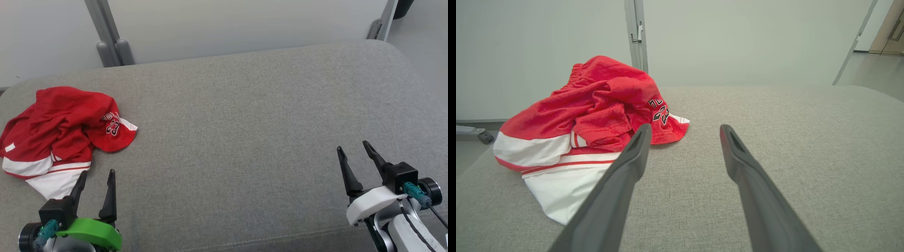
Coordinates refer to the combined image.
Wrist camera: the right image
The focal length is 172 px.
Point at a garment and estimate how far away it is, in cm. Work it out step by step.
Position in the image: (589, 111)
Endpoints: (526, 186), (653, 80)
Size in the image = √((653 − 526)² + (186 − 80)²) = 165 px
True size ≈ 20.1 cm
Distance from the camera = focal length × true size ÷ size in the image = 172 × 20.1 ÷ 165 = 21.0 cm
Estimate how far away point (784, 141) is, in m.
0.27
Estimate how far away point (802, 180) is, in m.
0.22
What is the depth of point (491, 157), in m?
0.24
